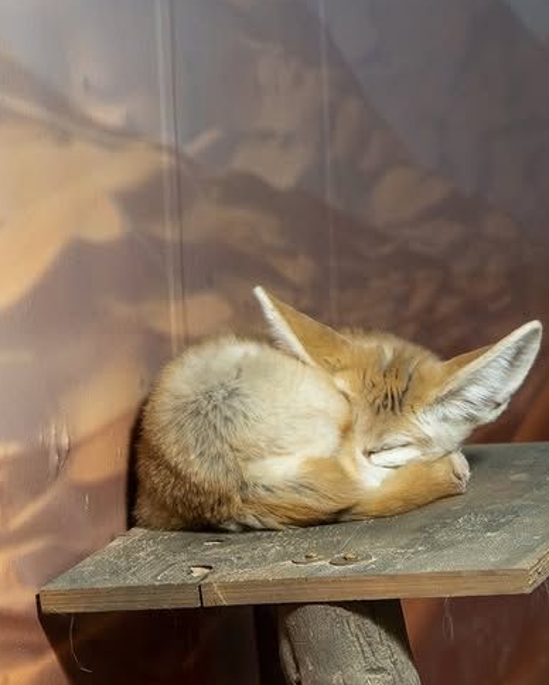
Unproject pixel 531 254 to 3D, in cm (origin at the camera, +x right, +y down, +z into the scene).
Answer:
(78, -27, 408)

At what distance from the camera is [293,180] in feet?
9.09

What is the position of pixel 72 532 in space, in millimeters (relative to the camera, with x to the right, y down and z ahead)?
(-299, 282, 1969)

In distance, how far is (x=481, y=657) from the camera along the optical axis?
3733 millimetres

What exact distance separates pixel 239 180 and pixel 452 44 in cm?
133

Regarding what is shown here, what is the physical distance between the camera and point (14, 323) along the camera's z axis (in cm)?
183

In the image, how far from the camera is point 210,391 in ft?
6.81

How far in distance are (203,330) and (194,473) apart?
428mm

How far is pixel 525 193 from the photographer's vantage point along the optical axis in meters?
4.07

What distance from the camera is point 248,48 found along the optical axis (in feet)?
8.49

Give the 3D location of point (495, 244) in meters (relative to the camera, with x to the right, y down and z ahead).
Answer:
(0.63, -0.28, 3.84)

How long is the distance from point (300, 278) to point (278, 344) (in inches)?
22.7

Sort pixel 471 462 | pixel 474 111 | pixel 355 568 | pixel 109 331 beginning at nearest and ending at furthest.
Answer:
pixel 355 568 → pixel 109 331 → pixel 471 462 → pixel 474 111

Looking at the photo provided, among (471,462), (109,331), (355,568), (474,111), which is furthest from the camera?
(474,111)

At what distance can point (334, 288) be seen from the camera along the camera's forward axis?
2928mm

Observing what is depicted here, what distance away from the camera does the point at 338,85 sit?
3.01 metres

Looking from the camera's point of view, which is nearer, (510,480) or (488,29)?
(510,480)

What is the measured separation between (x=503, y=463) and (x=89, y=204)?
0.94 meters

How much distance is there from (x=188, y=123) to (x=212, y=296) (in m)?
0.31

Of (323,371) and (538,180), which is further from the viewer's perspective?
(538,180)

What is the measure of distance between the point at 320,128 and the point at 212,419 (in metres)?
1.07

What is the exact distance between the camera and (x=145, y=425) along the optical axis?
212 cm

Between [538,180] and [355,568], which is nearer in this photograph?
[355,568]
